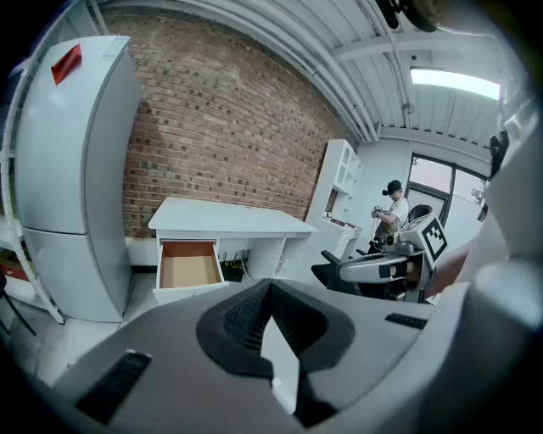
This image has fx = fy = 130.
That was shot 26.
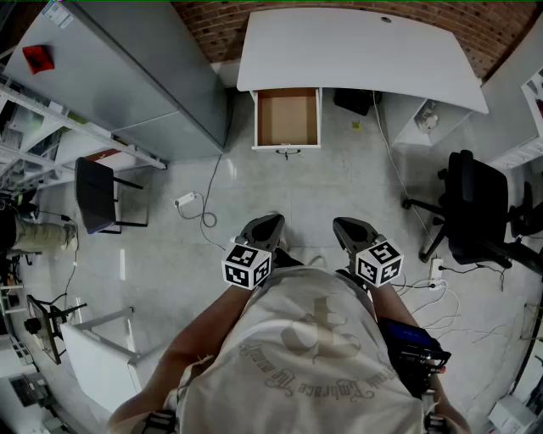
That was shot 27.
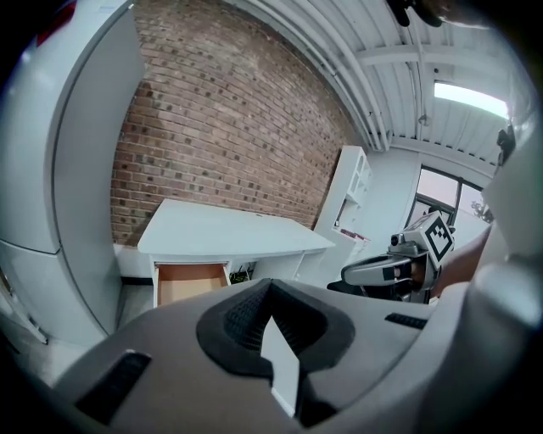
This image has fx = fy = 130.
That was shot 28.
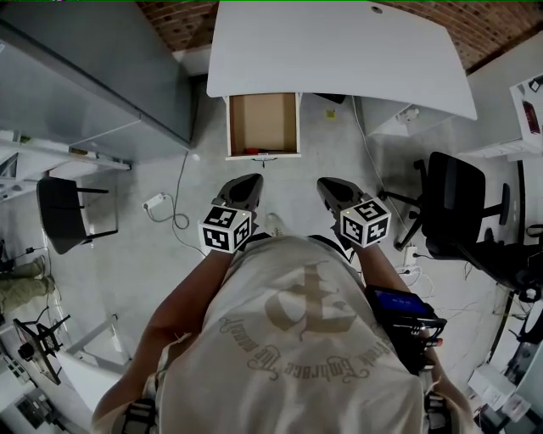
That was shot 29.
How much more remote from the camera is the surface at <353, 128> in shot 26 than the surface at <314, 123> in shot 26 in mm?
approximately 517 millimeters
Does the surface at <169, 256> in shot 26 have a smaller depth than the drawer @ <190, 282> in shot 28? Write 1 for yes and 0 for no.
0
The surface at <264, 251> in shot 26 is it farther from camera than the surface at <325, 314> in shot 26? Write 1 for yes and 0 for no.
1
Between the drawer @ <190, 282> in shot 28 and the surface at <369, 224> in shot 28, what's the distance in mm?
approximately 2934 millimeters
